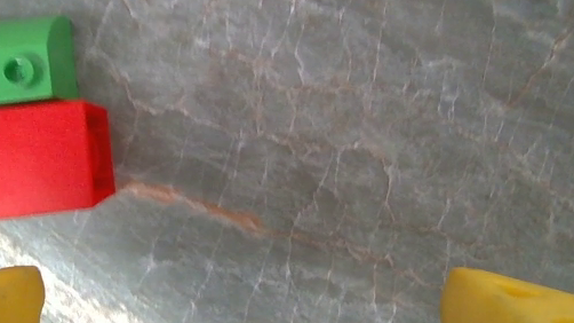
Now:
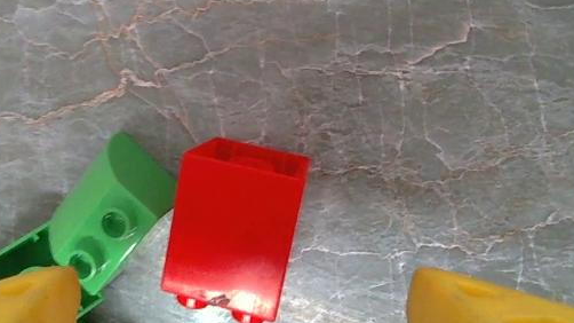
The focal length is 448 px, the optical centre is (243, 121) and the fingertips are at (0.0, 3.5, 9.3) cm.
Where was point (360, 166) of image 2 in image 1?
[239, 55]
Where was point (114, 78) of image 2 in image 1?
out of view
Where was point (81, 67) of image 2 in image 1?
out of view
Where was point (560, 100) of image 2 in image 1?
[390, 63]
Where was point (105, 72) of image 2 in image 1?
out of view
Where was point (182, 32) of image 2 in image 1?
out of view
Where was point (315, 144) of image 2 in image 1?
[212, 24]
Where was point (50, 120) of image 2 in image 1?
out of view
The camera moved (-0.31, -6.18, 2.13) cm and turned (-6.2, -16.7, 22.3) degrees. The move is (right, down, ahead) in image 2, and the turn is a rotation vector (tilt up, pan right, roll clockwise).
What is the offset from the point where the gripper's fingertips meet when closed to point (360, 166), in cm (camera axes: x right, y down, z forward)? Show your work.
Same point in image 1: (239, 55)
Lens distortion: small
Corrected for the turn = (239, 55) rotated by (6.2, 16.7, -22.3) degrees = (335, -17)
Disparity in y = -17 - 166 = -183 px
Pixels from centre = -17 - 121 = -138 px
Depth = (focal length * move down - pixels from centre * move ahead) / disparity = (448 * (-6.18) - (-138) * 2.13) / (-183) = (-2768.64 - (-293.94)) / (-183) = -2474.7 / (-183) = 13.5 cm
Right of the camera = (x - centre x) * depth / focal length = (360 - 243) * 13.5 / 448 = 3.5 cm
Down from the camera = (y - centre y) * depth / focal length = (166 - 121) * 13.5 / 448 = 1.4 cm
Offset = (right, down, depth) - fingertips = (3.5, 1.4, 13.5) - (0.0, 3.5, 9.3) = (3.5, -2.1, 4.2) cm
If I closed now, would that point be between the fingertips? no
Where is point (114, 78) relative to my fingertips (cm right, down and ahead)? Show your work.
Same point in image 1: out of view, so can't triangulate
Depth ~ 14.9 cm
Right of the camera = (x - centre x) * depth / focal length = (114 - 243) * 14.9 / 448 = -4.3 cm
Down from the camera = (y - centre y) * depth / focal length = (78 - 121) * 14.9 / 448 = -1.4 cm
Offset = (right, down, depth) - fingertips = (-4.3, -1.4, 14.9) - (0.0, 3.5, 9.3) = (-4.3, -4.9, 5.6) cm
If I closed now, would that point be between the fingertips? no
